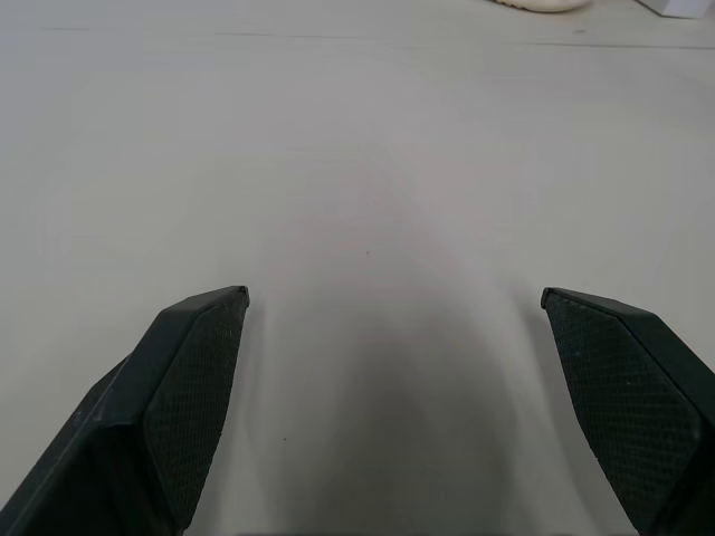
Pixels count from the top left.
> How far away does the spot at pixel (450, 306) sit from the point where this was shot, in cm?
Roughly 12.0 cm
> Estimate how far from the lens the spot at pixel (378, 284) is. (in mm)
Roughly 124 mm
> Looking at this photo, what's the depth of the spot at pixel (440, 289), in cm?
Roughly 12.4 cm
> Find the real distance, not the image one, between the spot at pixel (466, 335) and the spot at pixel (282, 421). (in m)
Roughly 0.050 m
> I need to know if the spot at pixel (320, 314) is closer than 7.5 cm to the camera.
No
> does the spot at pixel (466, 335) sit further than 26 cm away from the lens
No
